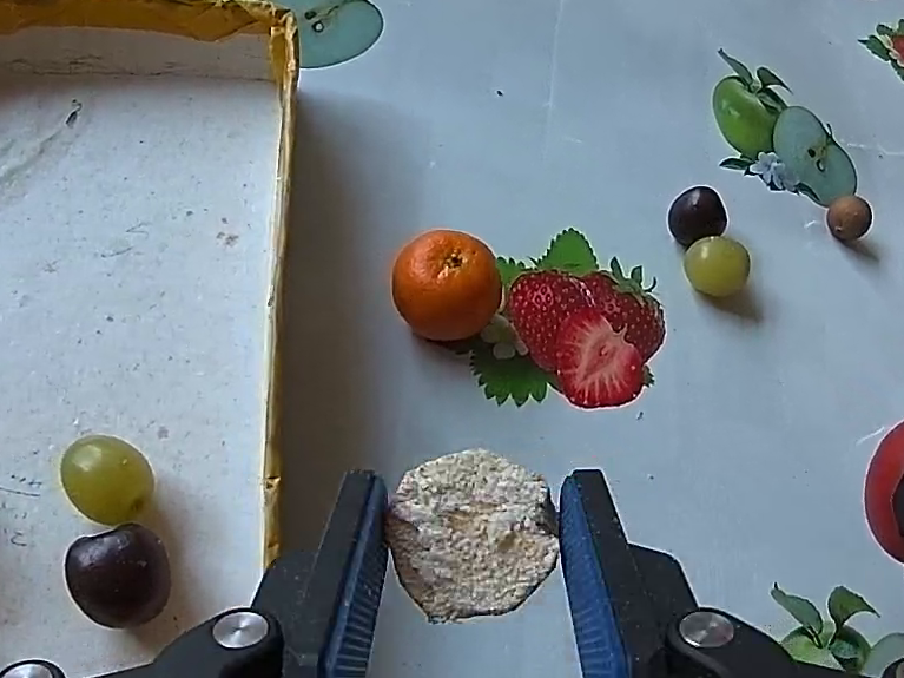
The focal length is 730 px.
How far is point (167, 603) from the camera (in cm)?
17.2
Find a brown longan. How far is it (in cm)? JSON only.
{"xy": [849, 217], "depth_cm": 30.6}
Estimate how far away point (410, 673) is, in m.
0.181
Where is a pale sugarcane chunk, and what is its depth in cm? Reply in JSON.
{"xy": [470, 547], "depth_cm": 11.8}
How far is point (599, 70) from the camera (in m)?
0.325
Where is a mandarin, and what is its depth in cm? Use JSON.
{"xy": [447, 285], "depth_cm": 22.1}
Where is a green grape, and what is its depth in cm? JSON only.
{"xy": [718, 264], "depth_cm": 26.7}
